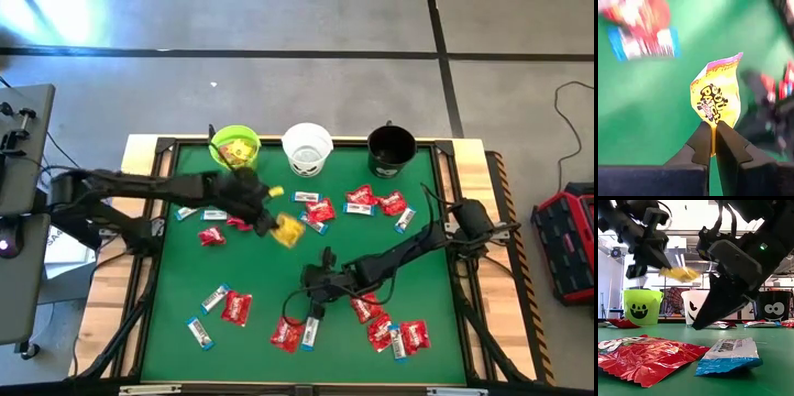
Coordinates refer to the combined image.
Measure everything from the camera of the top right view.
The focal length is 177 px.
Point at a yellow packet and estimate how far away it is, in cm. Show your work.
Position in the image: (718, 98)
Opposite edges: (690, 103), (740, 105)
Size in the image = √((740 − 690)² + (105 − 103)²) = 50 px
Physical size ≈ 3.1 cm
Depth = focal length × physical size ÷ size in the image = 177 × 3.1 ÷ 50 = 11.0 cm
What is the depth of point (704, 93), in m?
0.102
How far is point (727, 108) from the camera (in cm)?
10.5
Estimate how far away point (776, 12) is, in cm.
49.9
